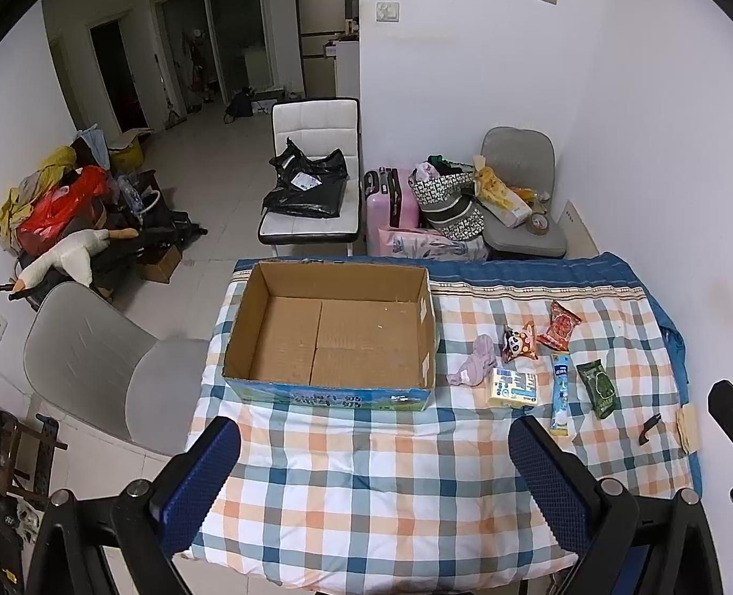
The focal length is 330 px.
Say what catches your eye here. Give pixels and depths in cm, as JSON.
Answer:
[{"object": "grey chair", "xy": [101, 364], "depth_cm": 75.0}, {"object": "empty cardboard box", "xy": [328, 332], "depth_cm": 63.0}, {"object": "panda snack pack", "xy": [520, 340], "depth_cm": 57.5}, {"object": "pink suitcase", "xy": [391, 197], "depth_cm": 132.0}, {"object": "blue tube pack", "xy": [560, 394], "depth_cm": 52.3}, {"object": "yellow tissue pack", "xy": [515, 387], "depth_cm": 51.5}]

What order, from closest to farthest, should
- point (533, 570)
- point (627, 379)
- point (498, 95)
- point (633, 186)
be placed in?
point (533, 570), point (627, 379), point (633, 186), point (498, 95)

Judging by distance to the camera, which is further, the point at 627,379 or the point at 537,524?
the point at 627,379

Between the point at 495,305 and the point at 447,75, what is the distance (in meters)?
1.035

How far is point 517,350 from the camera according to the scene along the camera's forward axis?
22.82 inches

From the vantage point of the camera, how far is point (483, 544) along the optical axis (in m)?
0.383

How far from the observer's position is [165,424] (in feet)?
2.572

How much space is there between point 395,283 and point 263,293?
268mm

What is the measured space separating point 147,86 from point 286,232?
3953 millimetres

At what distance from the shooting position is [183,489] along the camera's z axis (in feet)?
0.215

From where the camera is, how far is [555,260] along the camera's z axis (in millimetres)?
760

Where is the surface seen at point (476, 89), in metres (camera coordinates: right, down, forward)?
(0.453, -0.890, 1.121)

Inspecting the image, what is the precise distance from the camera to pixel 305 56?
3067 millimetres

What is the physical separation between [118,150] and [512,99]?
342.5cm

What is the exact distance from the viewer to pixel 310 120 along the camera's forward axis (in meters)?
1.285

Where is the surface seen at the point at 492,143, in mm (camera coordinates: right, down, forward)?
(560, -701, 1272)

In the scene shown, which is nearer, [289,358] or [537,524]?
[537,524]

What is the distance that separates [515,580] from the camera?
34.2 cm
